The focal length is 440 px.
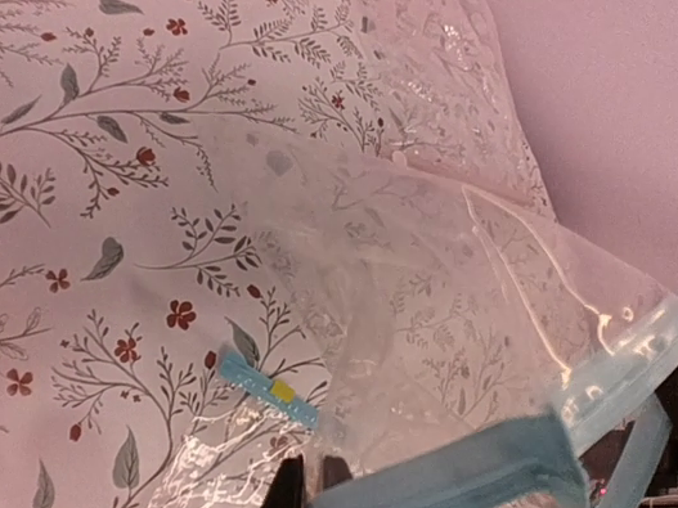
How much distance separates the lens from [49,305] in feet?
0.590

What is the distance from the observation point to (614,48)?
503mm

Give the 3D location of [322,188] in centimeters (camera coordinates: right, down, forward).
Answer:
(-1.2, -4.7, 31.0)

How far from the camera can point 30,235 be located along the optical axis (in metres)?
0.181

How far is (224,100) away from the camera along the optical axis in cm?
27.7

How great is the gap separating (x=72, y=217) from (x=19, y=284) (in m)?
0.045

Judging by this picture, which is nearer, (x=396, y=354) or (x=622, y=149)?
(x=396, y=354)

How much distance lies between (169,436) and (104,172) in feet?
0.478

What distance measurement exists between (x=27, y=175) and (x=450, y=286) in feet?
1.085

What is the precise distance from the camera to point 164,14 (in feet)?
0.860

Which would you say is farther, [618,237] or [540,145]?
[540,145]

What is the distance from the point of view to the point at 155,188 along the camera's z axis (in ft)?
0.758

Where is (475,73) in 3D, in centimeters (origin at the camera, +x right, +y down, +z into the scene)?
(18.6, -24.0, 53.8)

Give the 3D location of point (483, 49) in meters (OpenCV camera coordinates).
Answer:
(0.210, -0.292, 0.562)

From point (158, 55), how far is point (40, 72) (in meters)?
0.081

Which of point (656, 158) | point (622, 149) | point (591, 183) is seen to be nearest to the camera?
point (656, 158)

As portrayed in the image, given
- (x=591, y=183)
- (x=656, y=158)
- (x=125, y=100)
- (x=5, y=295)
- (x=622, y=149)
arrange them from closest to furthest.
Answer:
1. (x=5, y=295)
2. (x=125, y=100)
3. (x=656, y=158)
4. (x=622, y=149)
5. (x=591, y=183)

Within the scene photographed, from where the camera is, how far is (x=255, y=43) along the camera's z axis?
30.8 cm

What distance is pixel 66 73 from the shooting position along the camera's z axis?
209 millimetres

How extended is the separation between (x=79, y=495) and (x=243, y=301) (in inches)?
5.58

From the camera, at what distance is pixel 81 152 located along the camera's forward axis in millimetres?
207

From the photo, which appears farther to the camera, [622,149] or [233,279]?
[622,149]

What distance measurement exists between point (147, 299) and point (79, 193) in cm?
6.8
